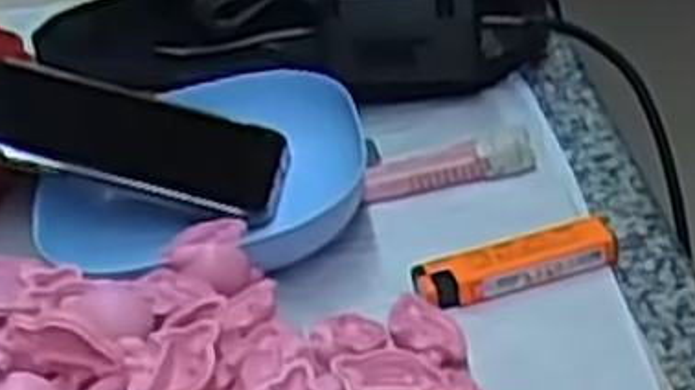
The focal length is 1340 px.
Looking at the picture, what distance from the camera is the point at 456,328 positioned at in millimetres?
503

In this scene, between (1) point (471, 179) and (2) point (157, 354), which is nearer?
(2) point (157, 354)

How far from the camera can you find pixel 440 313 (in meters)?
0.50

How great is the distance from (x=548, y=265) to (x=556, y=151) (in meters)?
0.09

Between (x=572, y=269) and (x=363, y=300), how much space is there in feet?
0.28

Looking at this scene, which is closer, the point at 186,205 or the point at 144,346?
the point at 144,346

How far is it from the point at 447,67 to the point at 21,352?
276mm

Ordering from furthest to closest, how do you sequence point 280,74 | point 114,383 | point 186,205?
point 280,74
point 186,205
point 114,383

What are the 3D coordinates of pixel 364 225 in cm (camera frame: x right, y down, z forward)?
(0.8, 1.3, 56.9)

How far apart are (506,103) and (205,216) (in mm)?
162

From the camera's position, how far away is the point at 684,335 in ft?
1.61

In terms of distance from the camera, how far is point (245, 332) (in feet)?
1.55

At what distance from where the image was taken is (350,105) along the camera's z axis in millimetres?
636

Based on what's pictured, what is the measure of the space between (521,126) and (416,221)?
0.250 ft

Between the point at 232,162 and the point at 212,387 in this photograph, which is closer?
the point at 212,387

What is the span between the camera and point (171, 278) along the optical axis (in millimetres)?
504

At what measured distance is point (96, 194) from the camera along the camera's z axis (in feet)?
1.90

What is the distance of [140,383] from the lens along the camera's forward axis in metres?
0.44

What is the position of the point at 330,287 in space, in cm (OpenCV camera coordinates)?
(-0.7, 3.7, 54.3)

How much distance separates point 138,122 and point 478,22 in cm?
16.7

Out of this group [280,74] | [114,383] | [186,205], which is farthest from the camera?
[280,74]

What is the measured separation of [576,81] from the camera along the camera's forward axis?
0.67m

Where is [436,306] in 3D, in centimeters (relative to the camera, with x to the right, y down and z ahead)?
(3.4, 4.2, 50.8)
